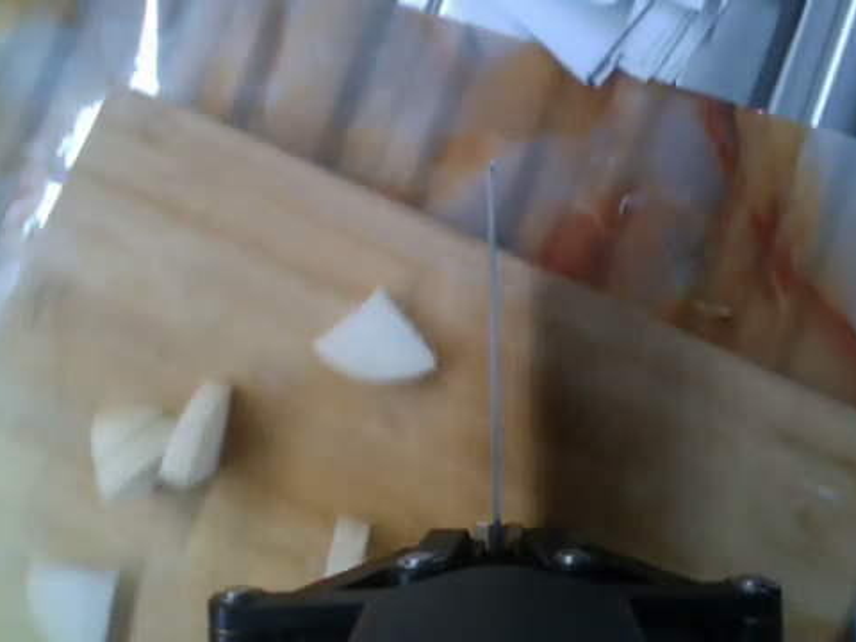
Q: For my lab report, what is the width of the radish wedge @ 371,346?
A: 3 cm.
